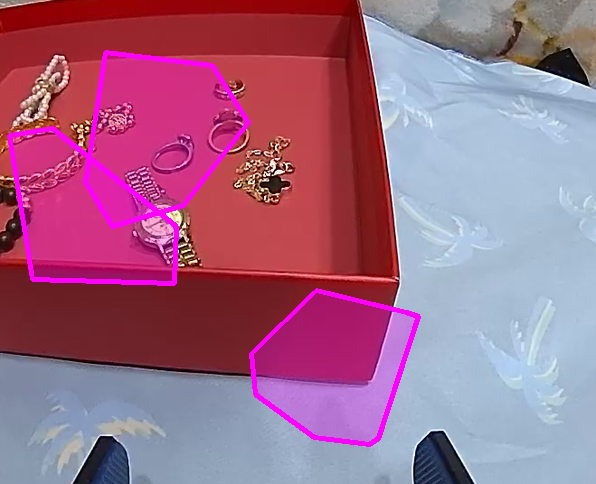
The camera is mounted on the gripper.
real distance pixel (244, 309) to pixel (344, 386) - 0.05 meters.
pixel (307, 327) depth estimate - 0.16 meters.
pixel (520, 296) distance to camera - 0.22 meters.
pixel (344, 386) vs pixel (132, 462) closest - Pixel (132, 462).
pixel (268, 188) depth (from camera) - 0.25 meters.
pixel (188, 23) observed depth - 0.33 meters.
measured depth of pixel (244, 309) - 0.15 meters.
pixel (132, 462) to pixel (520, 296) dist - 0.16 meters.
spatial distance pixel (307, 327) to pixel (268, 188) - 0.10 meters.
